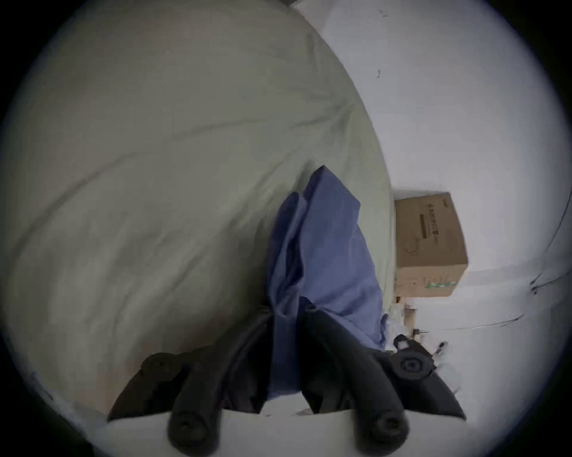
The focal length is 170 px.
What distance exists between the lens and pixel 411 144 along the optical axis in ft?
2.539

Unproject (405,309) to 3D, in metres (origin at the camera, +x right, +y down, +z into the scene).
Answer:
(1.338, 0.896, 1.448)

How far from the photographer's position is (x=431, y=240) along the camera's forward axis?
32.03 inches

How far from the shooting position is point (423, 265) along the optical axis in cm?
76.1

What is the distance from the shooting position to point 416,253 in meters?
0.835

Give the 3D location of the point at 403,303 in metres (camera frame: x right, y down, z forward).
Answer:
(1.120, 0.707, 1.261)

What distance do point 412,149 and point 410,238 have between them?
1.883 feet

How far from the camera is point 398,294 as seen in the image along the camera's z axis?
106.7 cm

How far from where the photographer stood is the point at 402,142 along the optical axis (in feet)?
2.611

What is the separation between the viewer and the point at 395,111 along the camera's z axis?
67.1cm

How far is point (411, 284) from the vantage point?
89.1cm

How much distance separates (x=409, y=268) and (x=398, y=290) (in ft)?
1.027

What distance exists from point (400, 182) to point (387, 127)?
0.431 meters

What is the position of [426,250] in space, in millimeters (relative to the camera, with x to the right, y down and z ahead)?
(860, 127, 800)

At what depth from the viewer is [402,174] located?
3.166 feet
